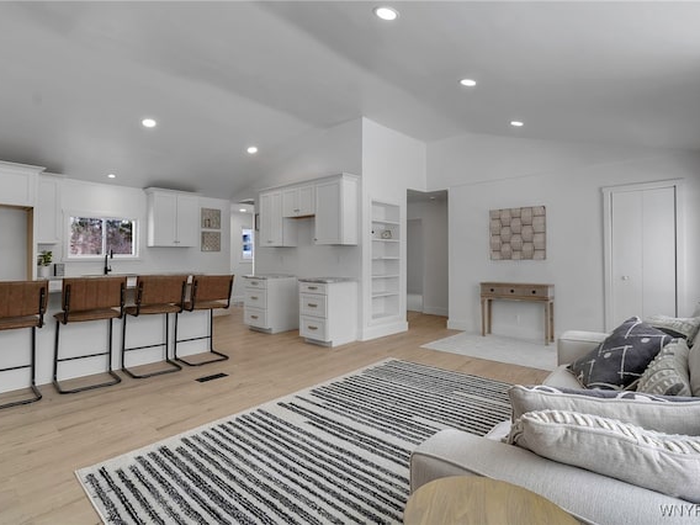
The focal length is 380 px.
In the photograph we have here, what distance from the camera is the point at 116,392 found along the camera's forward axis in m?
3.29

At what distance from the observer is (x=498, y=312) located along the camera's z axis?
5.84 meters

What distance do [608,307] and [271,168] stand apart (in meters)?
5.59

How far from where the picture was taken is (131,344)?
3.97 meters

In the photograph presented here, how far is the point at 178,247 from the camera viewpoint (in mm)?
7290

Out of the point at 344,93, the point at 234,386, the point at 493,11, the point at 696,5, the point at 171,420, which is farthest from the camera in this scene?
the point at 344,93

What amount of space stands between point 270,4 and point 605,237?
467 centimetres

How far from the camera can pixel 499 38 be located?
259 cm

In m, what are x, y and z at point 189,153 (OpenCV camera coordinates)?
(-2.61, -1.77, 6.08)

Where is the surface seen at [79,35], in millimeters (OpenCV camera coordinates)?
(-2500, -2100, 3435)

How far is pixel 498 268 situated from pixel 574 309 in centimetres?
113

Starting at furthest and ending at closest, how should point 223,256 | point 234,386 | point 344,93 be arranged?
point 223,256 → point 344,93 → point 234,386

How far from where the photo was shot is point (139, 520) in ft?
5.52

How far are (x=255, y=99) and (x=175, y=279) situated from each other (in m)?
2.56

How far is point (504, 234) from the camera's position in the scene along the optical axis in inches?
227

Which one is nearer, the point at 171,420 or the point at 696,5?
the point at 696,5

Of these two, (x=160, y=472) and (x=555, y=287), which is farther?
(x=555, y=287)

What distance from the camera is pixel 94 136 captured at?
507cm

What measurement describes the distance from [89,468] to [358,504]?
4.98 ft

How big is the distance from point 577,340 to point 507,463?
2.11 meters

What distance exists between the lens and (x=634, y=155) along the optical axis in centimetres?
475

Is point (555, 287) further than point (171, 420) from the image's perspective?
Yes

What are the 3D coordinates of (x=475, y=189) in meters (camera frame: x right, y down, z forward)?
(1.97, -1.16, 6.09)
